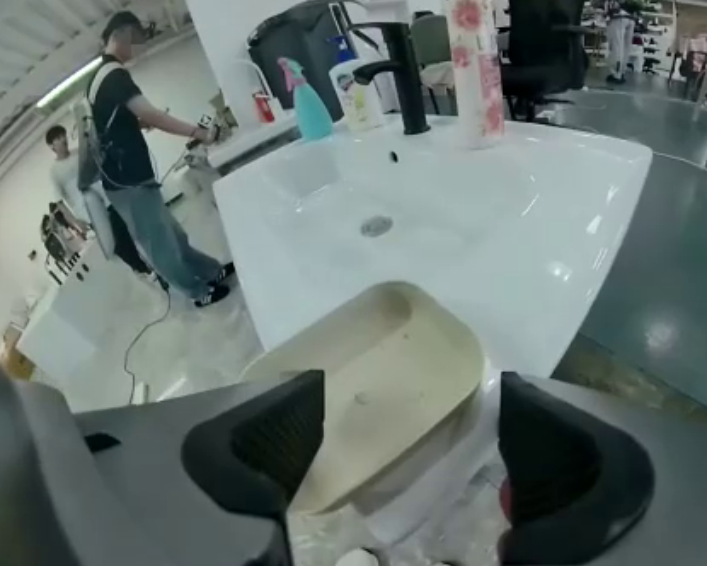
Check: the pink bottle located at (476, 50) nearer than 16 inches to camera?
Yes.
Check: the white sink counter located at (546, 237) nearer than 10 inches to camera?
Yes.
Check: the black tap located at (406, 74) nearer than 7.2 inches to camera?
No.
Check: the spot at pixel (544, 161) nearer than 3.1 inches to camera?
No.
